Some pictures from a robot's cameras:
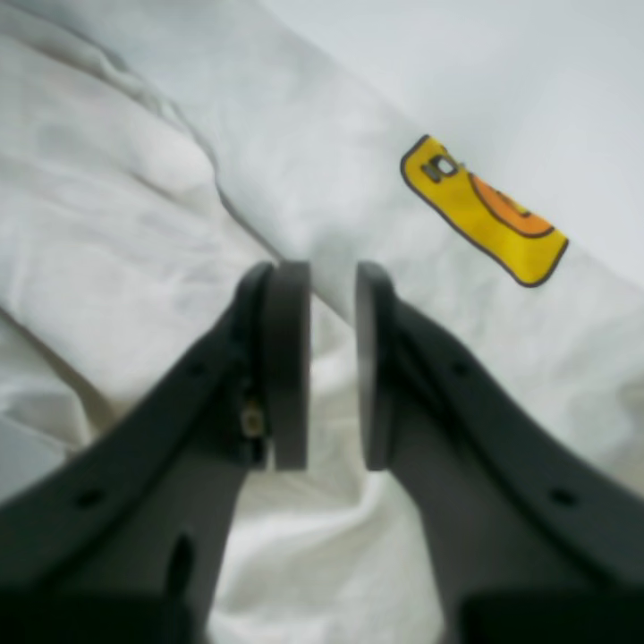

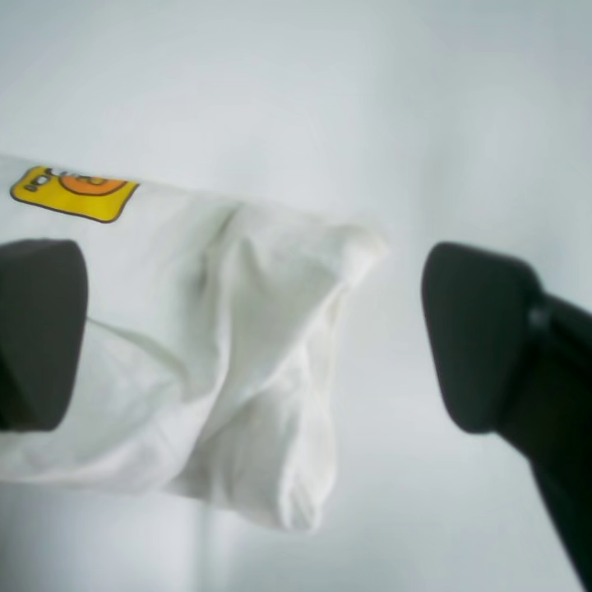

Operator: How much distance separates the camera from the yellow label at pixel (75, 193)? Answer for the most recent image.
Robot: Close to 11.8 in.
